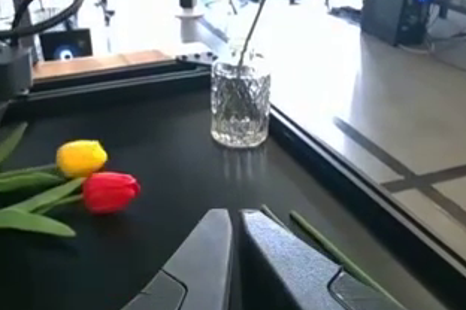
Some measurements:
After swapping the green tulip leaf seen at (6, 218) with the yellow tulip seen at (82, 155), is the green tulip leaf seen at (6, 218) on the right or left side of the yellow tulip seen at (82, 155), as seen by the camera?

right

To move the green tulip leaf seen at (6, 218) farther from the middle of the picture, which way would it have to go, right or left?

left

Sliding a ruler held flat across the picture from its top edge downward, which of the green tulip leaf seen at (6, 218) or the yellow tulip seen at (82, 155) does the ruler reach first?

the yellow tulip

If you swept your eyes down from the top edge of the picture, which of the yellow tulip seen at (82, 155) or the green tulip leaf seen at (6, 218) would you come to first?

the yellow tulip

